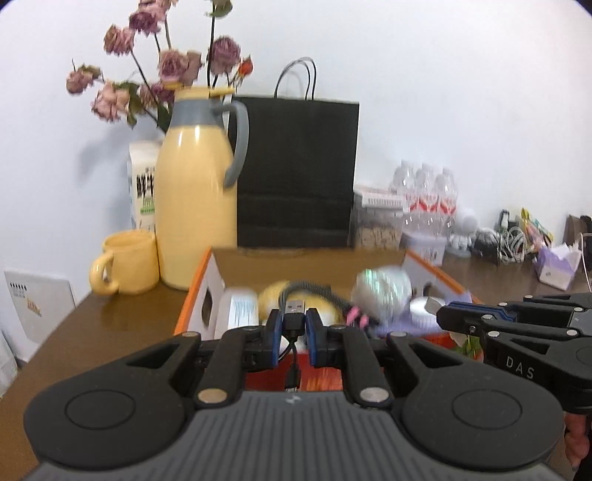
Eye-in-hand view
What's the range from the camera to the red-and-orange cardboard box @ column 200, row 287 in centimeters?
29.6

How much distance separates the camera from the brown wooden table @ column 111, row 322 in centimeters?
30.5

How far off is the surface at column 348, row 191 from whoever took this picture in centimeters?
53.1

the yellow mug @ column 126, row 263 further than 16 cm from cam
Reply YES or NO.
YES

From where the camera stands, is the black paper bag @ column 296, row 174 or the white rectangular pack @ column 241, row 312 closer?
white rectangular pack

Depth of the surface at column 371, row 283 from the viewer in centimeters?
27.5

